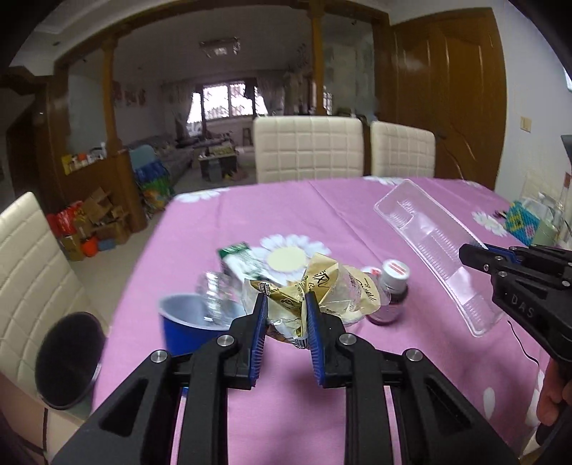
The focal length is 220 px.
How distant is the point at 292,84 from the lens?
3.928 m

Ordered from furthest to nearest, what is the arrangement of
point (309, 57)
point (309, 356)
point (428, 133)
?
1. point (309, 57)
2. point (428, 133)
3. point (309, 356)

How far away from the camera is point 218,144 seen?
4.206m

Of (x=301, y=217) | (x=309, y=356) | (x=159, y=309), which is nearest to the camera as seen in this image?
(x=159, y=309)

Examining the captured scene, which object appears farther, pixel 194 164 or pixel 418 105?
pixel 194 164

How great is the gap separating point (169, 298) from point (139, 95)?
491.9 cm

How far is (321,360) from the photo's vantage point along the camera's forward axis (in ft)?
0.226

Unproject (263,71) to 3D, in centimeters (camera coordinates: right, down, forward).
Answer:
(-58.5, -435.7, 431.6)

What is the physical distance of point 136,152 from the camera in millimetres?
2003

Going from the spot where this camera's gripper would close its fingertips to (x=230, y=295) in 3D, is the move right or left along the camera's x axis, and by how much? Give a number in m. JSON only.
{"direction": "left", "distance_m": 0.050}

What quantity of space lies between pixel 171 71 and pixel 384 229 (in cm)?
549.0

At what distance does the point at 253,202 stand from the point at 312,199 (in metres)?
0.141

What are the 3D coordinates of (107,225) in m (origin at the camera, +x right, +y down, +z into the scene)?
(-1.741, -0.167, 1.608)

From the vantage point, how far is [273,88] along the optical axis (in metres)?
4.595

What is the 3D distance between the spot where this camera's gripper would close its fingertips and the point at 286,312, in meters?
0.010

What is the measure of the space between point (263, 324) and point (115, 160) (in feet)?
7.512

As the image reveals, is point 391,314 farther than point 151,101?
No

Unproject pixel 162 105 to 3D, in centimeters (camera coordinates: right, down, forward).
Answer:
(-311.8, -346.6, 410.3)

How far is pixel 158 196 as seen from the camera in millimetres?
2217

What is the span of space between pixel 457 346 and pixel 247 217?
1.390 ft

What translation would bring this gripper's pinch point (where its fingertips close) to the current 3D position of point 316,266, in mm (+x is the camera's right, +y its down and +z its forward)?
(19, -21, 3)

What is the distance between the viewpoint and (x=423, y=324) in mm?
213

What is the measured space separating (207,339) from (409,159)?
3.278ft

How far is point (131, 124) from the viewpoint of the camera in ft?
9.331

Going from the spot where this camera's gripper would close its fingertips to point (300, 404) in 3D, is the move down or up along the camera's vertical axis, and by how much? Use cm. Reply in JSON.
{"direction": "down", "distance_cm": 10.6}

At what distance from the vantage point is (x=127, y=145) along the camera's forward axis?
2811 mm
